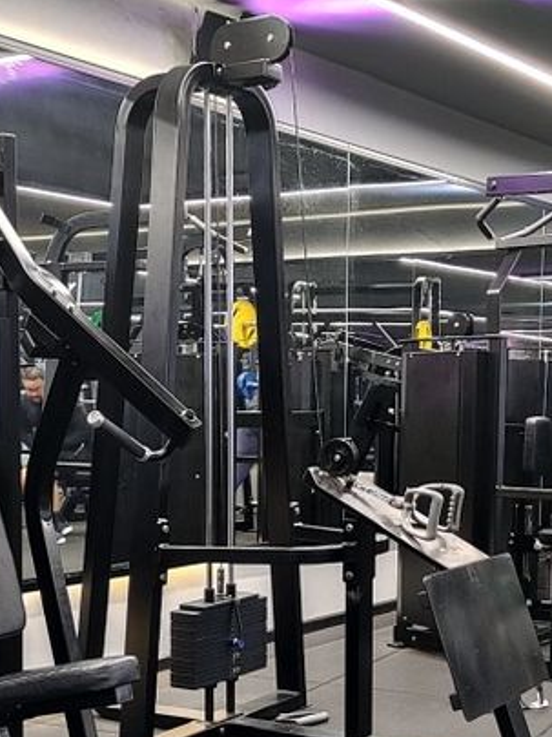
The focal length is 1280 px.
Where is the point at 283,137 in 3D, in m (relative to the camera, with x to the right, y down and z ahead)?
(0.04, -1.09, 6.48)

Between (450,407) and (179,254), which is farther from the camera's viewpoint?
(450,407)

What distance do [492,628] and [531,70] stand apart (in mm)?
4126

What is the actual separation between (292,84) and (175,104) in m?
2.17

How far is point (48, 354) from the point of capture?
3387 mm

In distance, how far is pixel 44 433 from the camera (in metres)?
3.59

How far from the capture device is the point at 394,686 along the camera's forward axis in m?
5.32

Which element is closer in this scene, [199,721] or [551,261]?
[199,721]

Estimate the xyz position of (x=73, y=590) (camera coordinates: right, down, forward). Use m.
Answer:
(-0.86, 0.94, 5.40)

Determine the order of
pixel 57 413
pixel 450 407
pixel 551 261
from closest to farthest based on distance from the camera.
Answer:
1. pixel 57 413
2. pixel 450 407
3. pixel 551 261

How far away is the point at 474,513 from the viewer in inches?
230

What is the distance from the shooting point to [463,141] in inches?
327

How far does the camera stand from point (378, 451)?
6861 mm

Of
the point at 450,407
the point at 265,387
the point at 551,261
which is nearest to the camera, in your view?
the point at 265,387

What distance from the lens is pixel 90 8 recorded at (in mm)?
5400

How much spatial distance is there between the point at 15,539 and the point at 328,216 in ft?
11.6

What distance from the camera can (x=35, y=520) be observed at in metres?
3.45

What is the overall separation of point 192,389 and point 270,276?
1.06 m

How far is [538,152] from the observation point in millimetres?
9125

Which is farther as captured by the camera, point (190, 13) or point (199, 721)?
point (190, 13)

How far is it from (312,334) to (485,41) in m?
1.66

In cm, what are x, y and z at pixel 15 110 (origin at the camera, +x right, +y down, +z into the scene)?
(-96, -93, 500)

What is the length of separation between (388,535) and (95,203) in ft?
7.07
